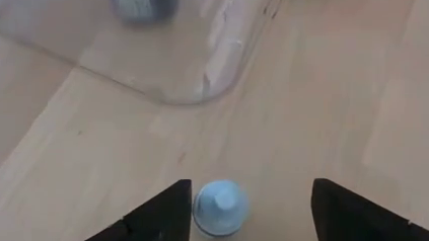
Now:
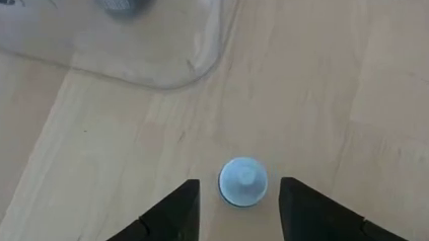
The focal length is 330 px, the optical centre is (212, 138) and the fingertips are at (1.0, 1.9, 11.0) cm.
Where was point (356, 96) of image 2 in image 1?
[368, 143]
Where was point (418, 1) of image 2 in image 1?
out of view
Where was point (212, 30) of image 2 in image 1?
[231, 52]
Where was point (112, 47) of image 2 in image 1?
[124, 52]
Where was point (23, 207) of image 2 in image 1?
out of view
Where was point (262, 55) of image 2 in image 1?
[278, 85]
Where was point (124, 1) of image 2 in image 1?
[146, 7]
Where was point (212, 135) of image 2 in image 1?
[216, 158]
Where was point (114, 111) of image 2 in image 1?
[115, 118]
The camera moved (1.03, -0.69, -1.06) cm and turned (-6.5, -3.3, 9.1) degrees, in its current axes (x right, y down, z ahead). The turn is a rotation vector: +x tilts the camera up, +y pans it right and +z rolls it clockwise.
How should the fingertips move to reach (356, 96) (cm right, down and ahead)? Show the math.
Same point in image 1: (368, 143)
Lens distortion: small
Without the rotation = (368, 143) rotated by (6.5, 3.3, -9.1) degrees = (389, 78)
Parallax in x = 389 − 356 = 33 px
Pixels from centre = 389 − 212 = 177 px
Depth = (focal length × move right − pixels from centre × move ahead) / parallax = (330 × 1.03 − 177 × (-1.06)) / 33 = (339.9 − (-187.62)) / 33 = 527.52 / 33 = 16.0 cm
Right of the camera = (x − centre x) × depth / focal length = (356 − 212) × 16.0 / 330 = 7.0 cm
Down from the camera = (y − centre y) × depth / focal length = (96 − 138) × 16.0 / 330 = -2.0 cm
Offset = (right, down, depth) − fingertips = (7.0, -2.0, 16.0) − (1.0, 1.9, 11.0) = (6.0, -3.9, 5.0) cm
Is that point where the fingertips would close? no
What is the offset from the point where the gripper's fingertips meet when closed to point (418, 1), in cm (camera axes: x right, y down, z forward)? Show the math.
Same point in image 1: out of view, so can't triangulate
Depth by eye ≈ 16.4 cm
Right of the camera ≈ 10.4 cm
Down from the camera ≈ -6.9 cm
Offset = (right, down, depth) − fingertips = (10.4, -6.9, 16.4) − (1.0, 1.9, 11.0) = (9.4, -8.8, 5.4) cm
Is that point where the fingertips would close? no
